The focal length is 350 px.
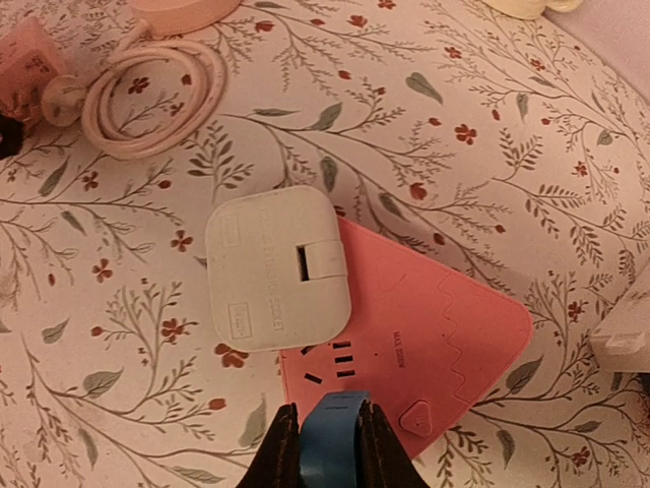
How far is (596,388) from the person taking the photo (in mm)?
175

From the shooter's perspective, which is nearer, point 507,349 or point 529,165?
point 507,349

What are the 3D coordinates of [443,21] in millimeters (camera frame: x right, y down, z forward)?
(102, -191, 247)

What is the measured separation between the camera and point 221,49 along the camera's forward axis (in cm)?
22.3

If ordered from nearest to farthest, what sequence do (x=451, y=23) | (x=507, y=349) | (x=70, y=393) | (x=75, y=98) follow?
(x=507, y=349)
(x=70, y=393)
(x=75, y=98)
(x=451, y=23)

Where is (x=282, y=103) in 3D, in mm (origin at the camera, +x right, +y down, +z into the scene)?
(-28, -90, 211)

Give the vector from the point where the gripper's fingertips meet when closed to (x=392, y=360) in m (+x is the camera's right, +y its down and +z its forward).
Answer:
(0.025, -0.005, 0.039)

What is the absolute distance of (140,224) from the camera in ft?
0.606

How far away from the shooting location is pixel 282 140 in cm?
20.4

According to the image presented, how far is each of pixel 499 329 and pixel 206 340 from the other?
0.143 m

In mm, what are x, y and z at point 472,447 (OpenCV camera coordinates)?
(85, 119, 163)

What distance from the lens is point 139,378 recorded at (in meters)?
0.162

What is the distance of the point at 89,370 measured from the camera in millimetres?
160

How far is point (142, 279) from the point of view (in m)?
0.177

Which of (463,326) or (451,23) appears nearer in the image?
(463,326)

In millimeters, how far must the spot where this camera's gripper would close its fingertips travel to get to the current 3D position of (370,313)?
52

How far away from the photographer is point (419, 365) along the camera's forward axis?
0.432ft

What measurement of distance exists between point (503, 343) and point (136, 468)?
0.203 m

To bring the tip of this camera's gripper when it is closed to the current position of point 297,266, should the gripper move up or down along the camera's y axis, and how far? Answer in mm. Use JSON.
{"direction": "up", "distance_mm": 43}

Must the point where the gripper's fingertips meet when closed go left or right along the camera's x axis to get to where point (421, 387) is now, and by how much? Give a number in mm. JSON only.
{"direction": "right", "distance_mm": 38}

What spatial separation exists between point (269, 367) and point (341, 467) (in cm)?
11.1

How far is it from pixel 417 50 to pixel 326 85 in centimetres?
8.4

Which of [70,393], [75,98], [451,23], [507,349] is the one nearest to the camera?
[507,349]

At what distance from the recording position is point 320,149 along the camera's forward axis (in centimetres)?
20.4

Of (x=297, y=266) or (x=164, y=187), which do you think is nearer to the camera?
(x=297, y=266)

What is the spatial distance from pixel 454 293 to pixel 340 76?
6.50 inches

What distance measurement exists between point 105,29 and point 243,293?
282 mm
